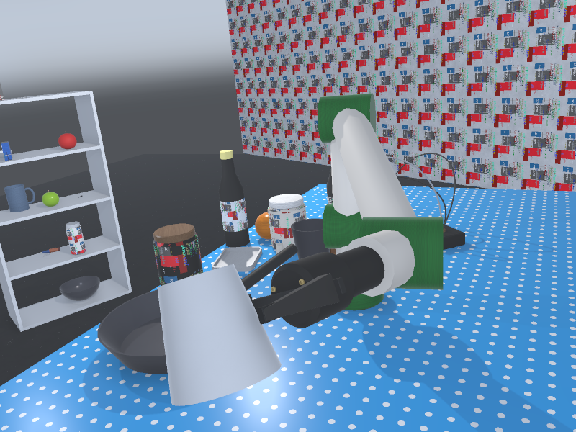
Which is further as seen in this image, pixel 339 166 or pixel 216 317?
pixel 339 166

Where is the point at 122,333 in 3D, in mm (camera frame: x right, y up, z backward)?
(-277, -197, -859)

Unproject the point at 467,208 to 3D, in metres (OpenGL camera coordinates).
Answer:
(0.480, 0.020, -1.370)

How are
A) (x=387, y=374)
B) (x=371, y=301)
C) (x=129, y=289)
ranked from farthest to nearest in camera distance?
(x=129, y=289) → (x=371, y=301) → (x=387, y=374)

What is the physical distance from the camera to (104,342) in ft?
2.557

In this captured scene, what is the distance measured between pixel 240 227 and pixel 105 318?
0.455 meters

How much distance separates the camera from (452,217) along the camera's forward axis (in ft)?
4.292

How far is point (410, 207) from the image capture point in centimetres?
60.0

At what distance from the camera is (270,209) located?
1171 millimetres

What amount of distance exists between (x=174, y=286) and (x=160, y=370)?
0.461m

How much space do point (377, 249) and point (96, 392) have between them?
0.477 meters

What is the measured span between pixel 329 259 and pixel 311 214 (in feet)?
3.287

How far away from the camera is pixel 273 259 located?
38.40 inches

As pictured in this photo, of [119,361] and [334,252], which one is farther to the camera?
[334,252]

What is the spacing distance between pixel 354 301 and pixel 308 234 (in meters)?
0.196

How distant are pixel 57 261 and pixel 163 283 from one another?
5.376 feet

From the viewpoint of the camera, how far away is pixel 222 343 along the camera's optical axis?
12.90 inches

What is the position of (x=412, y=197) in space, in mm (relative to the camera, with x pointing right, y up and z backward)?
(367, 54, -1515)

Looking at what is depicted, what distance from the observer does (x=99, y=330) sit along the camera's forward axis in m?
0.806

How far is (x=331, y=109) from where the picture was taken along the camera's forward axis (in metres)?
0.828

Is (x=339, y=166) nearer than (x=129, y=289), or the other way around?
(x=339, y=166)

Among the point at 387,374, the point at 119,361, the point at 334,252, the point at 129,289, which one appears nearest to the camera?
the point at 387,374

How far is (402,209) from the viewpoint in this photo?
1.899 ft
